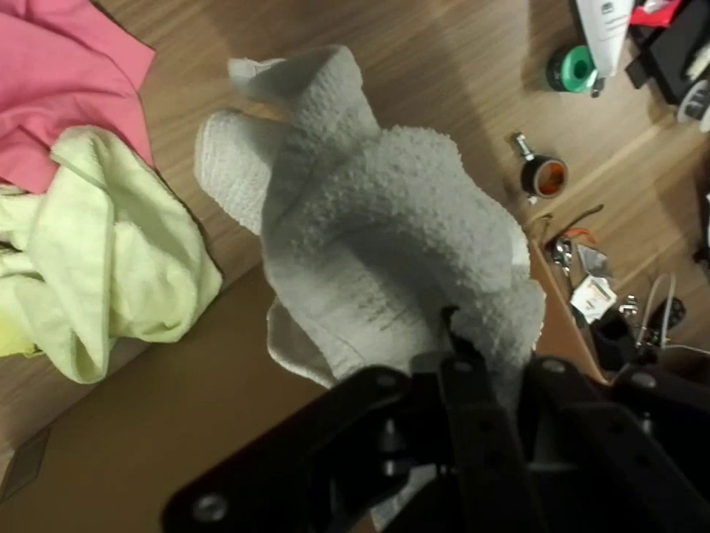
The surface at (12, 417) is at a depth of 53.6 centimeters.
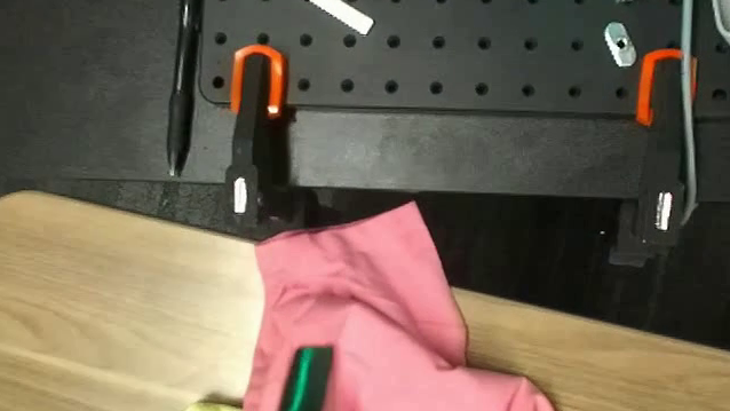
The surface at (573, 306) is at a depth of 119.3 centimeters.
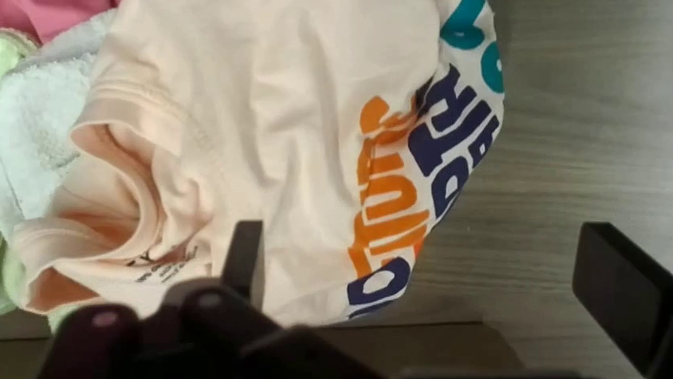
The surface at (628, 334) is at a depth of 14.0 centimeters.
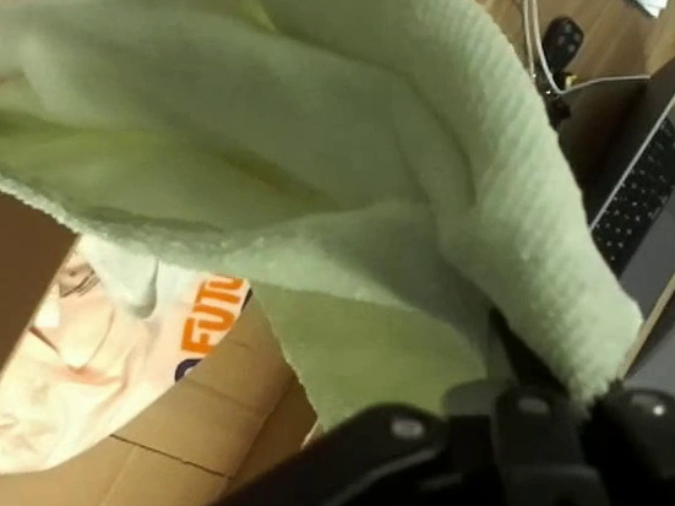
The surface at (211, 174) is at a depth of 19.9 centimeters.
